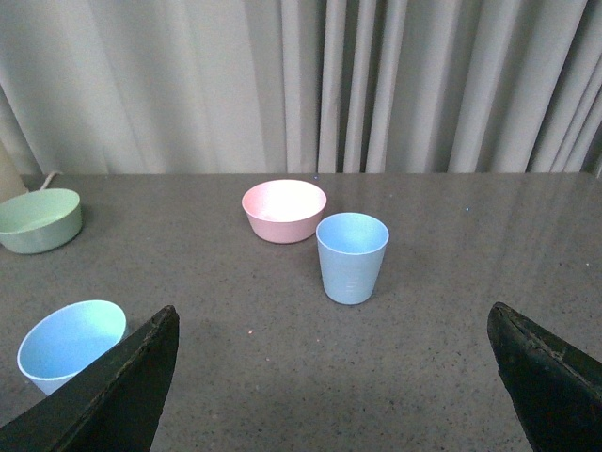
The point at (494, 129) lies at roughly sixty-seven centimetres from the camera.
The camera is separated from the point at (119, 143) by seventy centimetres.
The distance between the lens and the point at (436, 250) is fifty-one centimetres.
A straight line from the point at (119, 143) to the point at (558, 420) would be seventy-seven centimetres long.
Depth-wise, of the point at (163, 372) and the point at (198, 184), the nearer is the point at (163, 372).
